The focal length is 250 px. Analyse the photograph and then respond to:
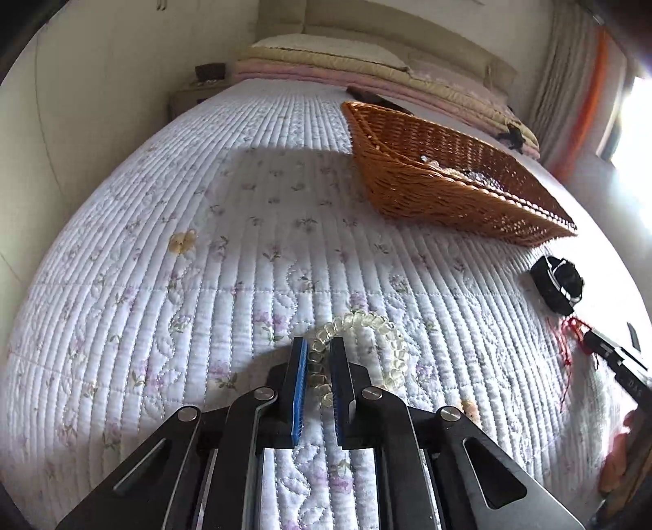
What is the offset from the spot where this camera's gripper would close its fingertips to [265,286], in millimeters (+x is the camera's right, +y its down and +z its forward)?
(-31, -30, 11)

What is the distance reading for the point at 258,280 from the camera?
14.3 centimetres

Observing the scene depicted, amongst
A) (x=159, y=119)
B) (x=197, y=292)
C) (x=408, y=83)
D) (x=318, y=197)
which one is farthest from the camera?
(x=159, y=119)

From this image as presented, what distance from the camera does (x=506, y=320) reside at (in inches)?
6.06

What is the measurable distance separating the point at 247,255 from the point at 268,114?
1.119 ft

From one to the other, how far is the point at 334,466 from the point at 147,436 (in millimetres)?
86

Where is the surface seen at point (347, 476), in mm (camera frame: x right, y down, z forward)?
(12, 86, 85)

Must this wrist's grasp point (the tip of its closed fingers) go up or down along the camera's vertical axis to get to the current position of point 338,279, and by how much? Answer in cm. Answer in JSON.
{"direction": "up", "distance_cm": 3.4}

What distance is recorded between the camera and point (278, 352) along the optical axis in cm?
11.9

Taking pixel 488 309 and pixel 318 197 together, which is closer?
pixel 488 309

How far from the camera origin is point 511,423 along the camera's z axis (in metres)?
0.10

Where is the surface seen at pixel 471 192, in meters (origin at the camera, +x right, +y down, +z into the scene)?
(0.104, -0.060, 0.145)

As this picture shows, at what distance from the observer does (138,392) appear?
9.0cm

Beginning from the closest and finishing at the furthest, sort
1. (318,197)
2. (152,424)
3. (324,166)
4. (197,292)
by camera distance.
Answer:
1. (152,424)
2. (197,292)
3. (318,197)
4. (324,166)

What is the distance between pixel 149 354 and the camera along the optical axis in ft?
0.34

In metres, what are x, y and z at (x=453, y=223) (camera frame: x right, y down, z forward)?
(0.119, -0.050, 0.201)

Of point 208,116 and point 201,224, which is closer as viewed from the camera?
point 201,224

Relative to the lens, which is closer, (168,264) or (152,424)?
(152,424)

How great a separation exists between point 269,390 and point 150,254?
129 mm

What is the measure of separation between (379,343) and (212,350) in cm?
8.5

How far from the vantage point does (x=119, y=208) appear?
0.17 metres

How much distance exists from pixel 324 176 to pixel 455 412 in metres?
0.22

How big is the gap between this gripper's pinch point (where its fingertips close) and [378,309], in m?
0.04

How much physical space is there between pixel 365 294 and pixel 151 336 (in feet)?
0.41

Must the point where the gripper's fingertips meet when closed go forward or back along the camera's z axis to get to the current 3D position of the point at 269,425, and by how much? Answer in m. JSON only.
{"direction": "back", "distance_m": 0.063}

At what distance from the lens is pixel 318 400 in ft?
0.35

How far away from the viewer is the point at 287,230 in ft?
0.57
